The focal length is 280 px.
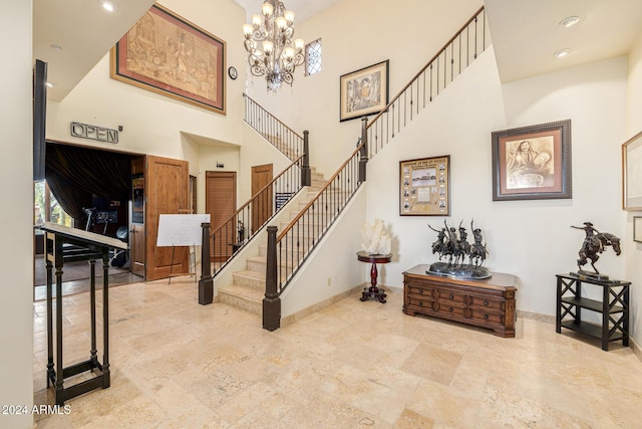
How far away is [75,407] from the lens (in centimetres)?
208

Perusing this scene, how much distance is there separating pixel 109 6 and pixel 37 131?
1613mm

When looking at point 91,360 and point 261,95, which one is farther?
point 261,95

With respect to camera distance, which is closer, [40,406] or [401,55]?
[40,406]

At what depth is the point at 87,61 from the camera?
3.60m

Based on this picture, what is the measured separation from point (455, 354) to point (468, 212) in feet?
7.05

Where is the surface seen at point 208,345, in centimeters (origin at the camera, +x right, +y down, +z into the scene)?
(-122, 141, 304)

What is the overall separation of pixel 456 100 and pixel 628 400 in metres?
3.80

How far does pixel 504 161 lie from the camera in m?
3.91

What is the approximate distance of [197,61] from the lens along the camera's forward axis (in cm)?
665

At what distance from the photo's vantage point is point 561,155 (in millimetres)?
3555

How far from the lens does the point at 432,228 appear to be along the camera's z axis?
4.38m

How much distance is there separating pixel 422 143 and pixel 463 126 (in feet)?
2.08

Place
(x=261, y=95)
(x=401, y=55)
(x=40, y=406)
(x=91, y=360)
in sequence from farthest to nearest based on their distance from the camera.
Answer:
(x=261, y=95), (x=401, y=55), (x=91, y=360), (x=40, y=406)

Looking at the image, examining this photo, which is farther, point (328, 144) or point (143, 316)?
point (328, 144)

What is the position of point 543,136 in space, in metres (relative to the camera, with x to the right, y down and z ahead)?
(2.88, -1.01, 3.65)

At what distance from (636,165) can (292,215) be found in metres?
4.75

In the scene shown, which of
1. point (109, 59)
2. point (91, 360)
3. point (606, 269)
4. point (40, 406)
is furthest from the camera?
point (109, 59)

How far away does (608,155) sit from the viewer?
332cm

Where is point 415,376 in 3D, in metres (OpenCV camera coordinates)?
(0.83, 1.41, 2.46)

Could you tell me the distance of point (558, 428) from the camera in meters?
1.87

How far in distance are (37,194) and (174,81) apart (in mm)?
5755

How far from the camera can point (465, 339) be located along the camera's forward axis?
10.5ft
